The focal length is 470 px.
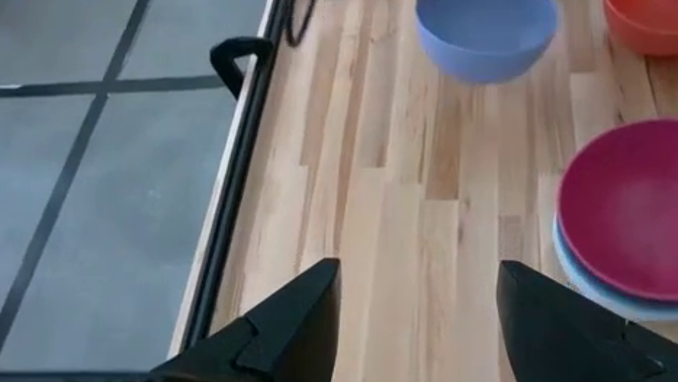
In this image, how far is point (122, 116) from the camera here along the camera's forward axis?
7.114 ft

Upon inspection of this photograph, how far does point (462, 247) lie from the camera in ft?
1.628

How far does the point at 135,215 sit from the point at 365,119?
153.1 cm

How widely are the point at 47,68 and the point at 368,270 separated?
99.94 inches

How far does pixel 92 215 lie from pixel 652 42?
1988 millimetres

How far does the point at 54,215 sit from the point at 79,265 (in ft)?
0.945

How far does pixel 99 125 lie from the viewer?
7.164ft

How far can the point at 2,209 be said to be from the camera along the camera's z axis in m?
2.111

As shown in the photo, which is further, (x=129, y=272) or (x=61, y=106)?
(x=61, y=106)

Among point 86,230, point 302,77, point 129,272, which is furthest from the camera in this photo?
point 86,230

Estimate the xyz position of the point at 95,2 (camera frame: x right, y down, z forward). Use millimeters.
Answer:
(-1280, -996, 2629)

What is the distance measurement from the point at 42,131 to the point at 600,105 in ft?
7.882

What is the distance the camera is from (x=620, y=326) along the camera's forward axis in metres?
0.070

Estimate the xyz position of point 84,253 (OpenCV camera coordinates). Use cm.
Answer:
(-96.3, 24.0, 188.2)

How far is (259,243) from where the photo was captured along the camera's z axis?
571 mm

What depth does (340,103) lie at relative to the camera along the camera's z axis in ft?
2.084

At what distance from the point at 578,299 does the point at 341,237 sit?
46.7 centimetres

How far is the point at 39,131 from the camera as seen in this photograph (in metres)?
2.274

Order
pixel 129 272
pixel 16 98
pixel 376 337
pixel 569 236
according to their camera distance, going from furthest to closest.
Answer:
pixel 16 98, pixel 129 272, pixel 376 337, pixel 569 236

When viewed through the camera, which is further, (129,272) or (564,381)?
(129,272)

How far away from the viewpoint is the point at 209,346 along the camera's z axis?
0.222 feet

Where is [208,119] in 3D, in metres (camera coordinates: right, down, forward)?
(-0.536, -0.294, 2.021)

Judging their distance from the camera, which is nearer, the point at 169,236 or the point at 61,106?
the point at 169,236
